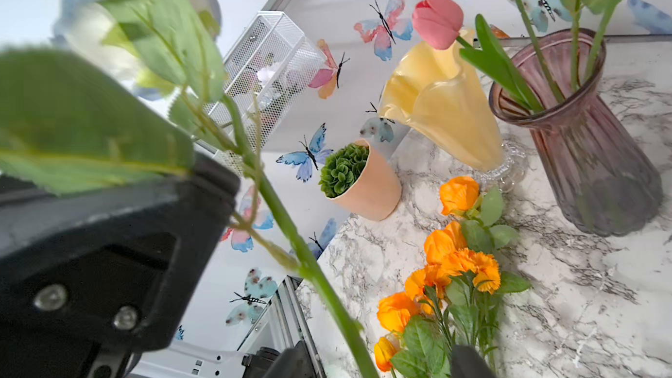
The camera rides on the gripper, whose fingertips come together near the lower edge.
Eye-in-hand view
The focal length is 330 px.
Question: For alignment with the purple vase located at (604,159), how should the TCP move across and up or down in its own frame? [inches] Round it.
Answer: 8 in right and 1 in down

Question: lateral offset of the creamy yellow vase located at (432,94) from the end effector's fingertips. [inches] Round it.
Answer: 3 in right

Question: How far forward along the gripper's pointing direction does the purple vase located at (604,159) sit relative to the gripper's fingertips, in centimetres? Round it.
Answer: 21 cm

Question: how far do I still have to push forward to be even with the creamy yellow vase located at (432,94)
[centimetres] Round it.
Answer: 33 cm

